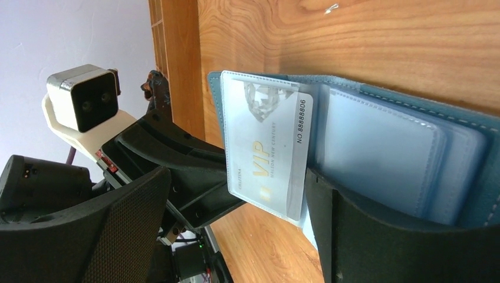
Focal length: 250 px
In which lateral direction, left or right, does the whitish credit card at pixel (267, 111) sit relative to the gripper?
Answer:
right
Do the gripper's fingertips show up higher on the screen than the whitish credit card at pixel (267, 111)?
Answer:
no
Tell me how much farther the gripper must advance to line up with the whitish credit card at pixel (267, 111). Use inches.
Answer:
0.8 in
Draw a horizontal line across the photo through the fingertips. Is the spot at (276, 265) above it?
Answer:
no
